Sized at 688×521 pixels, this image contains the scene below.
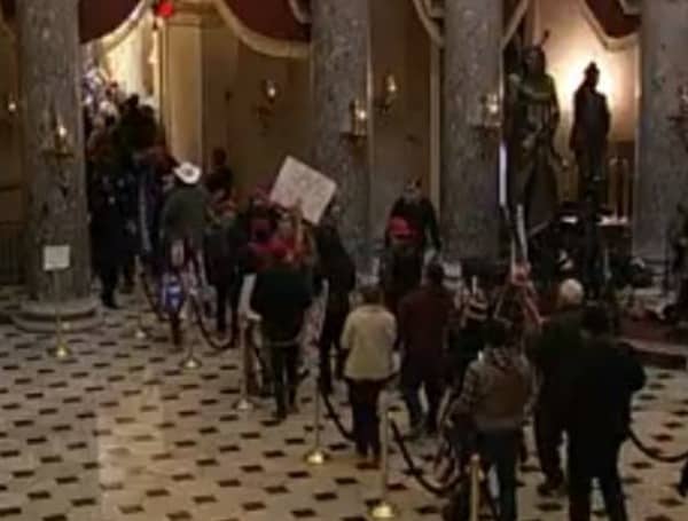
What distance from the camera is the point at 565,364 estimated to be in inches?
386

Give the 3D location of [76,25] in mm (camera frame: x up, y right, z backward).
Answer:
(2511, -2860, -16281)

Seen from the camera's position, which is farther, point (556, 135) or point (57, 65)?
point (556, 135)

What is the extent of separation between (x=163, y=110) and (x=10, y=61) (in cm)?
511

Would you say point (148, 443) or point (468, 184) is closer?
point (148, 443)

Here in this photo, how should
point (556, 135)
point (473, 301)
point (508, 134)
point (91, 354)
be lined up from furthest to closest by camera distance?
point (556, 135) > point (508, 134) > point (91, 354) > point (473, 301)

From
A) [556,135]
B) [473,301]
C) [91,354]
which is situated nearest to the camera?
[473,301]

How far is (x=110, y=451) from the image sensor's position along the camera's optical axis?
38.9 feet

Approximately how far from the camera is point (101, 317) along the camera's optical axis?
1653 cm

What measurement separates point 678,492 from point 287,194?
607 centimetres

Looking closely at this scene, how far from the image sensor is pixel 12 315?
16.9 metres

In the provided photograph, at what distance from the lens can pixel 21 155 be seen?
17.2 m

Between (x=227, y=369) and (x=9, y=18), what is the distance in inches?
198

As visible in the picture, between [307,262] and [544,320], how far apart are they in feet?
9.20

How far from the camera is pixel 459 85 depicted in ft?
58.0

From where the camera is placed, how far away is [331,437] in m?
12.2

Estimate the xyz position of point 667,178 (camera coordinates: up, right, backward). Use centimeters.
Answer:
(98, 385, -1811)

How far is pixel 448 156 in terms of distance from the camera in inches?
703

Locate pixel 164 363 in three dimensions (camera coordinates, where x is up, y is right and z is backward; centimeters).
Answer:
(-100, -174, -1477)

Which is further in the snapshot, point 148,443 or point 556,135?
point 556,135

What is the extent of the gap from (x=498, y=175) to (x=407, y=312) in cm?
667

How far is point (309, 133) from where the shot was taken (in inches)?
820

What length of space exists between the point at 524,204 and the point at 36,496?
8372 millimetres
